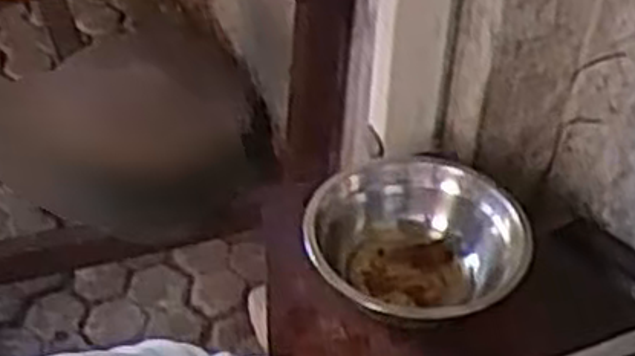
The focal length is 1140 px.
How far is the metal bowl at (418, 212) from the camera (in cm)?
99.3
